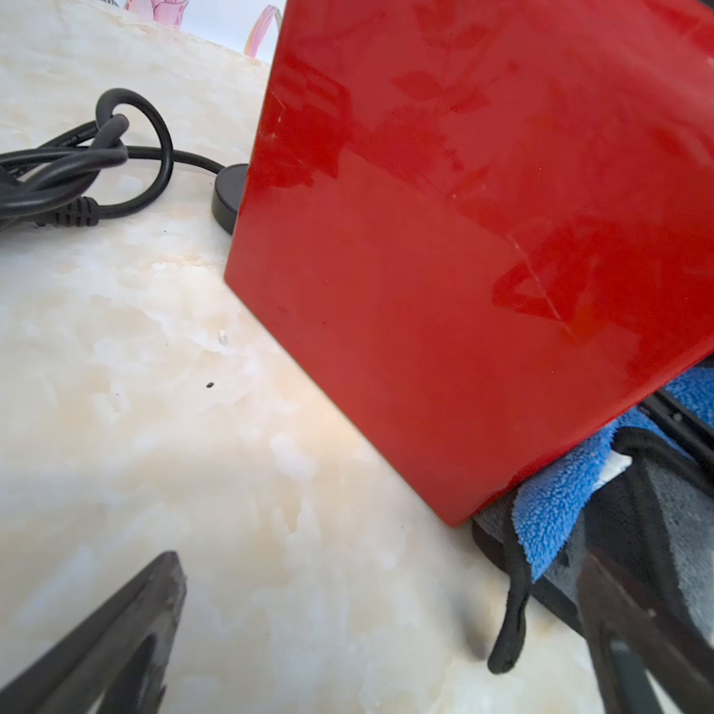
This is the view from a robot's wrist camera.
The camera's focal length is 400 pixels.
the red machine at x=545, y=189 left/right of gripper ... right
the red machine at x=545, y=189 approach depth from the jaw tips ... 5.9 cm
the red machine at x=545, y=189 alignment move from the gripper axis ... right: 4.7 cm, up: 7.4 cm
